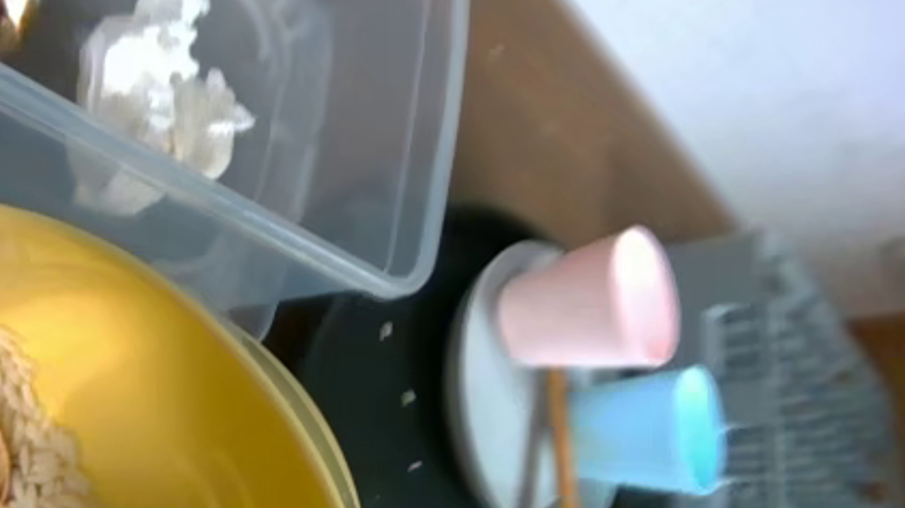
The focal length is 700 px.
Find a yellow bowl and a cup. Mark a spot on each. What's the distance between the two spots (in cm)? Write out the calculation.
Yellow bowl: at (213, 461), depth ≈ 11.7 cm
Cup: at (584, 309), depth ≈ 37.0 cm
Offset across the image ≈ 14.3 cm
Depth offset = 37.0 - 11.7 = 25.3 cm
Straight-line distance = sqrt(offset across the image^2 + depth offset^2) = sqrt(14.3^2 + 25.3^2) = 29.1 cm
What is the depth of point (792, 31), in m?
0.587
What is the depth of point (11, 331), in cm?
12.2
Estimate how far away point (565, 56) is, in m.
0.571
